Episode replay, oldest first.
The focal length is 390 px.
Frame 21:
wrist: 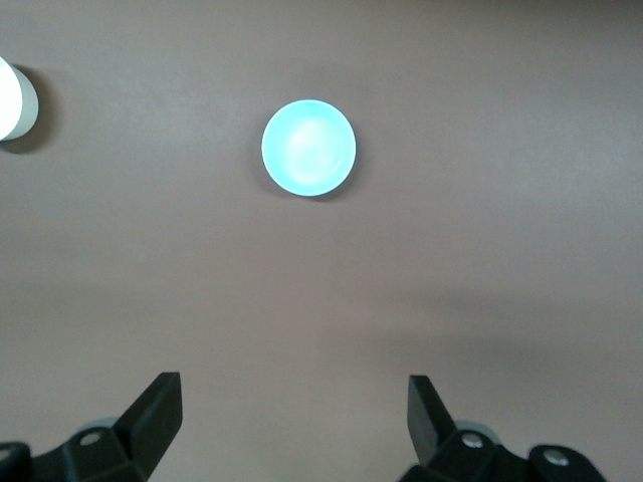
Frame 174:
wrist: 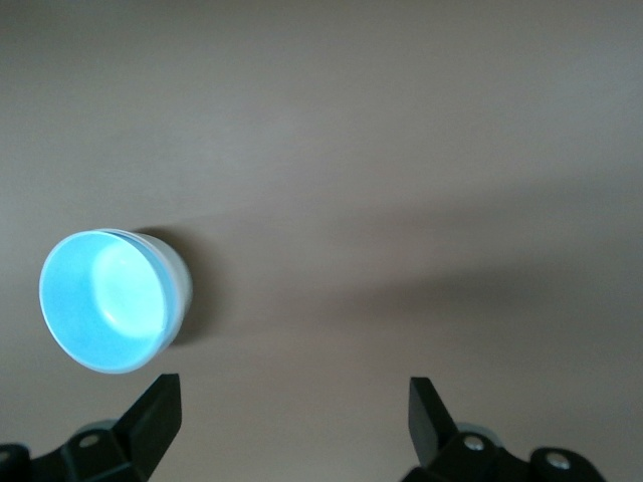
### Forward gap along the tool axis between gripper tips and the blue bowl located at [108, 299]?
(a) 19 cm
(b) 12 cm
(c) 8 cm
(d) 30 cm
(a) 19 cm

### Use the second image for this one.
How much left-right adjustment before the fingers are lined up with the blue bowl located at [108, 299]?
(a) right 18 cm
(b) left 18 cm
(b) left 18 cm

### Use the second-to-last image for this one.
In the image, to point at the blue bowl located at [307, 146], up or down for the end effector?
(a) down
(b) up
(b) up

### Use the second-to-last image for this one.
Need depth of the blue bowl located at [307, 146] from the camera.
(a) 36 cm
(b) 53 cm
(b) 53 cm

